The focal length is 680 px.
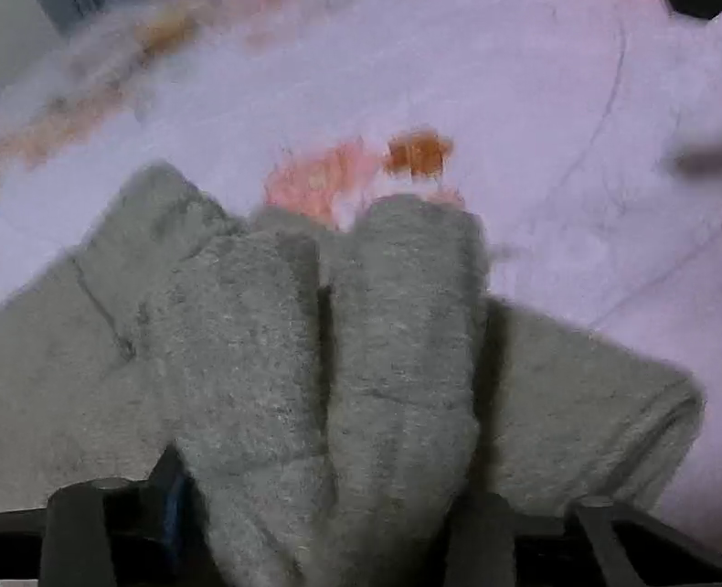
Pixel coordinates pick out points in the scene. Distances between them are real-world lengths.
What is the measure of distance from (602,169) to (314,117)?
0.174 m

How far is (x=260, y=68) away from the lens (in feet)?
1.512

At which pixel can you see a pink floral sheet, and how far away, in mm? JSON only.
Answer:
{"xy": [599, 136], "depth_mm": 254}

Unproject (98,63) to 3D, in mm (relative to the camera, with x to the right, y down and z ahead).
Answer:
(-299, -268, 722)

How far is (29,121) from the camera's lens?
66.6cm

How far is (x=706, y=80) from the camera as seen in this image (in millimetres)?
253

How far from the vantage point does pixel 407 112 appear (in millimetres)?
326

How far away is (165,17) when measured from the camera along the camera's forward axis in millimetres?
739

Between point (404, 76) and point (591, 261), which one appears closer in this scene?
point (591, 261)

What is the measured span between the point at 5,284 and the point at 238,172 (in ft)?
0.551

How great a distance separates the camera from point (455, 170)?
275 mm

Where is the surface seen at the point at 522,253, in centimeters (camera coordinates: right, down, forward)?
(5.5, -1.3, 22.8)

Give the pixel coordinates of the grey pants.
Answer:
[281, 374]

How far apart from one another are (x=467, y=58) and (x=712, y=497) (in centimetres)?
26.6

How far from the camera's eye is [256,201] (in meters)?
0.320

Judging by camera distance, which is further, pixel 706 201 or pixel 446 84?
pixel 446 84

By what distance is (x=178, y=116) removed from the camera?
45.7 centimetres

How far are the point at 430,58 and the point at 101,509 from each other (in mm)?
323

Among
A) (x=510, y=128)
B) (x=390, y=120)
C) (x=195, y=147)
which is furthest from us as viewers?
(x=195, y=147)
